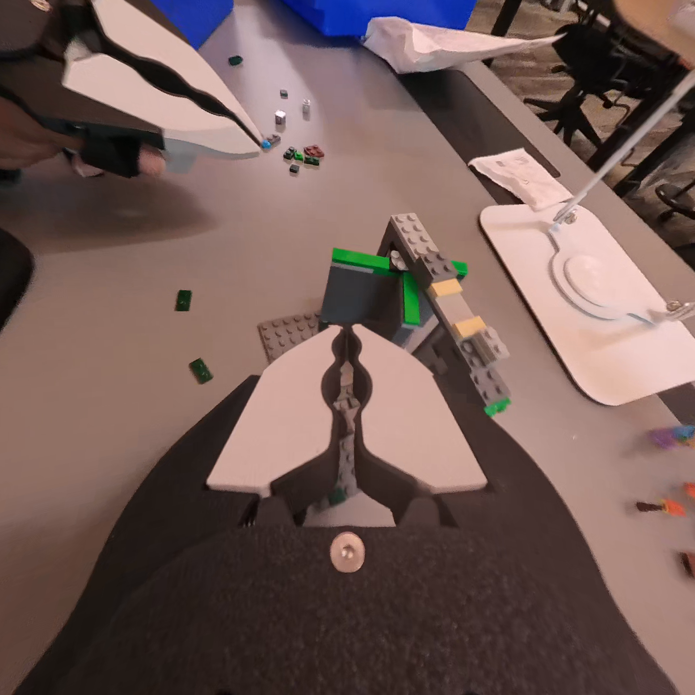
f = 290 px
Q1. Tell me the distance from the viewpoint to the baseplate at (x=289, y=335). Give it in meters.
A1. 0.211

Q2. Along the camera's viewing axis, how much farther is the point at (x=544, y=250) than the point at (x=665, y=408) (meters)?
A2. 0.055

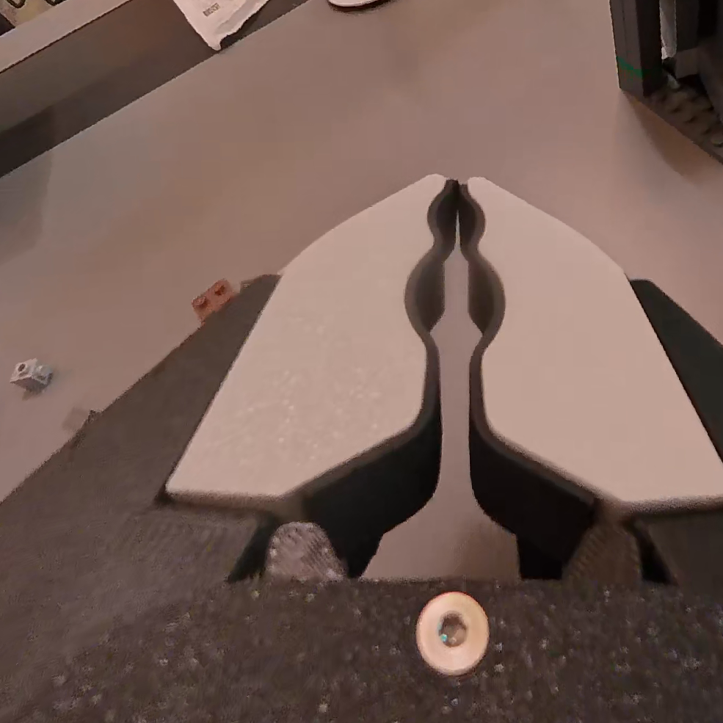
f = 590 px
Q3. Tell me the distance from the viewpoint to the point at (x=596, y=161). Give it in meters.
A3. 0.201

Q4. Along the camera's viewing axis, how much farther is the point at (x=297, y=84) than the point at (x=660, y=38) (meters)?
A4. 0.115

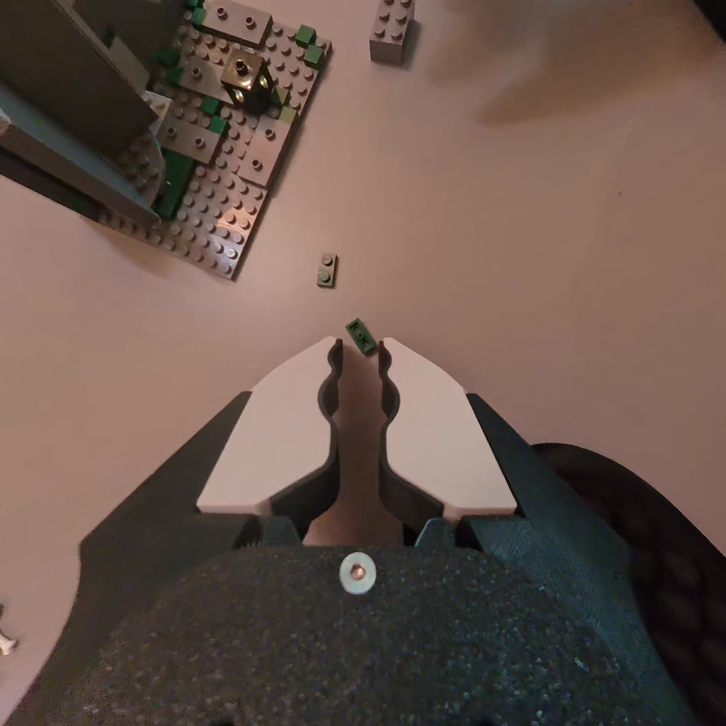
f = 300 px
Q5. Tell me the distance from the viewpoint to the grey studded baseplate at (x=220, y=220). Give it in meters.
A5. 0.155

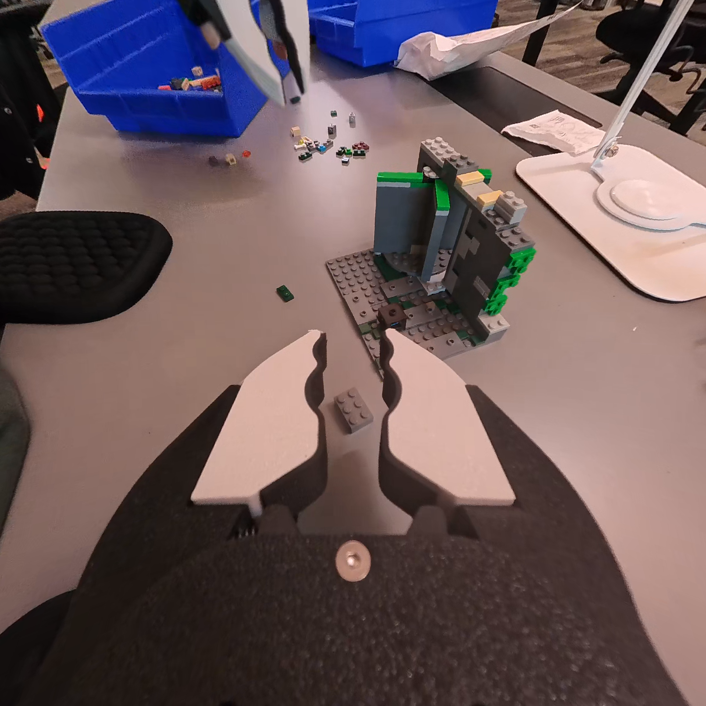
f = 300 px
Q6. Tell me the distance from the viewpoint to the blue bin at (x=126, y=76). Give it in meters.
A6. 0.425

